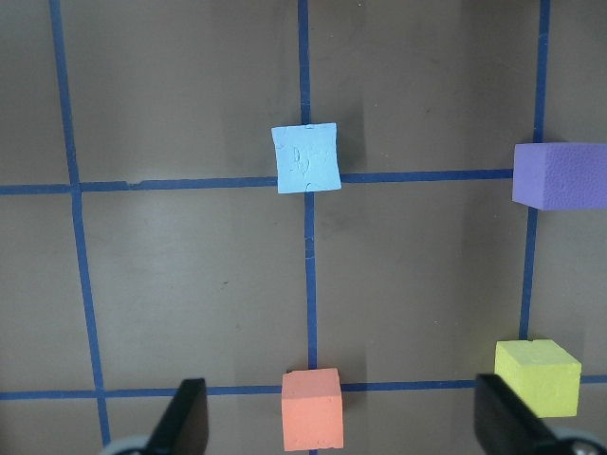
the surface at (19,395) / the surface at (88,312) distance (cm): 13.8
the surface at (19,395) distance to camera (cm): 50.8
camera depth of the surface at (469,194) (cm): 46.3
